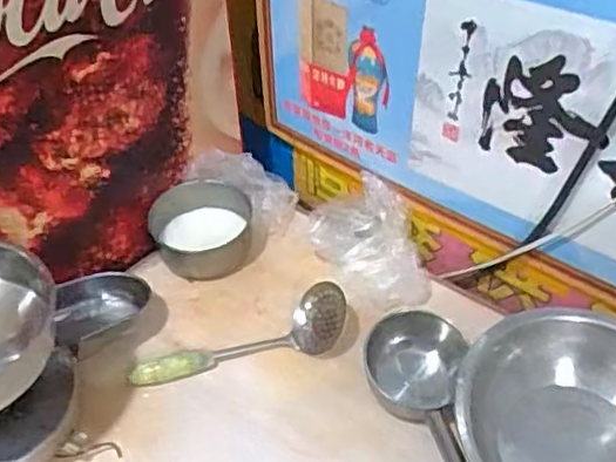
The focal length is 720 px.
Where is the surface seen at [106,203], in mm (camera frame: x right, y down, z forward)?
(-325, -44, 1143)

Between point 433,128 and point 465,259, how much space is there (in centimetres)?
26.4

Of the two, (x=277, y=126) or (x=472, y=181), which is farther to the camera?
(x=277, y=126)

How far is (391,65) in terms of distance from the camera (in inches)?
43.08

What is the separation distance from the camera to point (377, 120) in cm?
115.2

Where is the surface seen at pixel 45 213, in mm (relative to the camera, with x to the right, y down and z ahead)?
(-395, -26, 1063)

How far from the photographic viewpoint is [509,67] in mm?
947

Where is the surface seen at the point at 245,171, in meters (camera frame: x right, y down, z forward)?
(-0.109, -0.104, 1.255)

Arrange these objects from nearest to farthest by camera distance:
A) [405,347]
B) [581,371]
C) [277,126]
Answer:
[581,371], [405,347], [277,126]

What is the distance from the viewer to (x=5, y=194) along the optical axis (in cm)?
100.3

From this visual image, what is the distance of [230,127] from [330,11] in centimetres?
31.8

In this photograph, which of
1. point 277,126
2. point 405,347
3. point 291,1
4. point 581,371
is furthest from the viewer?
point 277,126

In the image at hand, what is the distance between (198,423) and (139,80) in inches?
20.14

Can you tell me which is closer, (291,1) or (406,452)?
(406,452)

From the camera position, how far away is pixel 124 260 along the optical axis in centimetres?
121.1

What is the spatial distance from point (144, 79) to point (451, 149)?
47.0cm

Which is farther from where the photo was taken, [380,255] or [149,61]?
[380,255]

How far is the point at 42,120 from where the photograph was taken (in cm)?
98.1

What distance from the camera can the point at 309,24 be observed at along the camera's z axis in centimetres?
110.5

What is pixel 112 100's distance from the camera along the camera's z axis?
1.050 metres

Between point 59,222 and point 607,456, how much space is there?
823 millimetres

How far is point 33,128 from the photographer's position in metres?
0.974

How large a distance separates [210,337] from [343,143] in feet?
1.290
